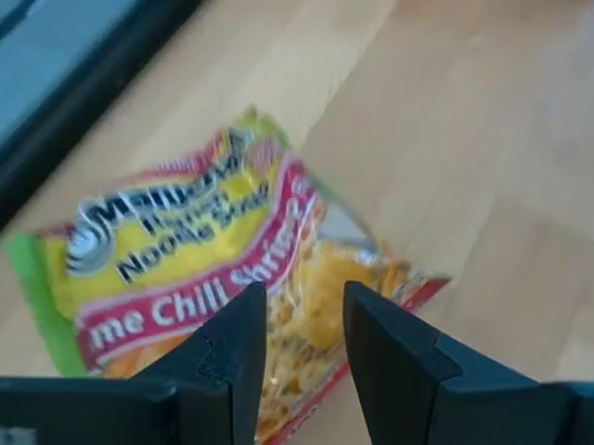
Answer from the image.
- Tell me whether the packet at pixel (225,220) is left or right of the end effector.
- Left.
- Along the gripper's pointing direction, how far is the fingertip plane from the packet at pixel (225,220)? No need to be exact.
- About 5 cm.
